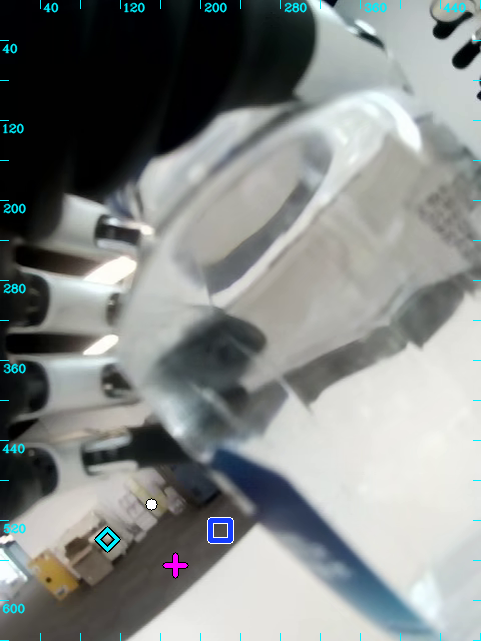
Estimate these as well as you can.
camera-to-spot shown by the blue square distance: 3.24 m
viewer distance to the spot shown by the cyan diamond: 5.07 m
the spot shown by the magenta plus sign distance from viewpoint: 3.11 m
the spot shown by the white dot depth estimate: 5.54 m
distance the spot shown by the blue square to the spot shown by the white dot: 2.70 m
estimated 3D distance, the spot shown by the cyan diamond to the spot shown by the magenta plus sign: 2.57 m
